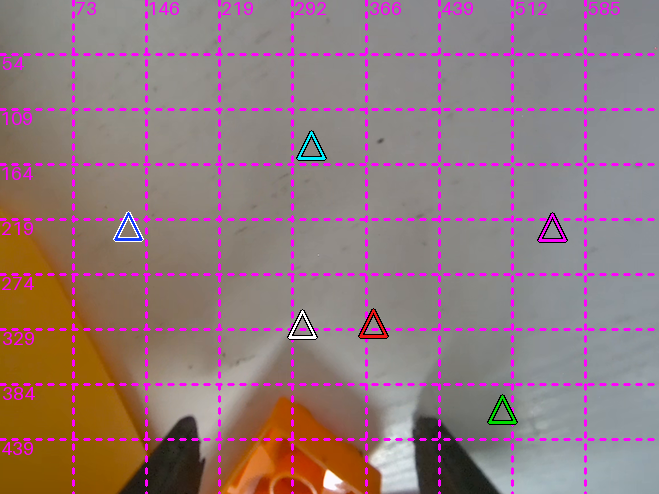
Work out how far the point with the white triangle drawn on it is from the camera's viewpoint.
Roughly 100 mm.
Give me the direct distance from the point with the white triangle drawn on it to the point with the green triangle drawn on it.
Roughly 51 mm.
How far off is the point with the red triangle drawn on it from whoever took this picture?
Roughly 97 mm.
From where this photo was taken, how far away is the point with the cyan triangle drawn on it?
Roughly 87 mm.
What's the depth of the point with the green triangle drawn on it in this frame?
Roughly 96 mm.
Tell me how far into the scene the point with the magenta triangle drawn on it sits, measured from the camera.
Roughly 83 mm.
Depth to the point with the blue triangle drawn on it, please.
Roughly 102 mm.
